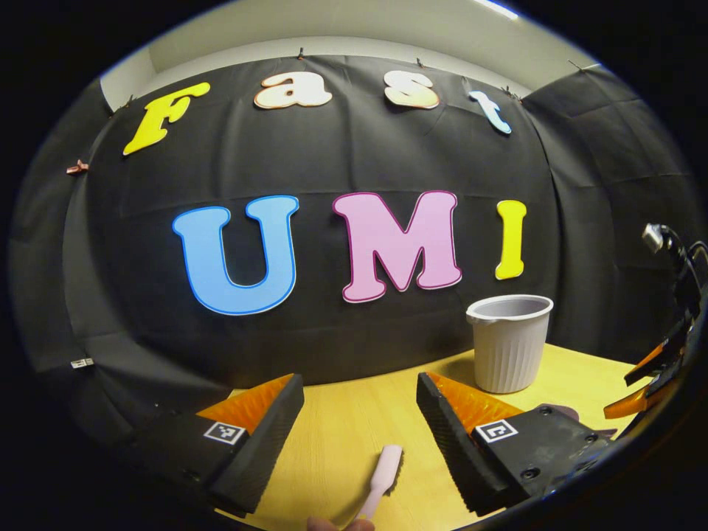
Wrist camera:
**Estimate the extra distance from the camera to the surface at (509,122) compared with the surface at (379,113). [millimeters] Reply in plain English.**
Seen from the camera, the surface at (509,122) lies further off than the surface at (379,113) by about 106 mm.

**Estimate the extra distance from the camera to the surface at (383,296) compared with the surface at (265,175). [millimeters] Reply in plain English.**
Seen from the camera, the surface at (383,296) lies further off than the surface at (265,175) by about 103 mm.

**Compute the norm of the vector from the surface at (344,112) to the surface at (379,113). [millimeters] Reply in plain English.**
The estimated distance from the surface at (379,113) to the surface at (344,112) is 98 mm.

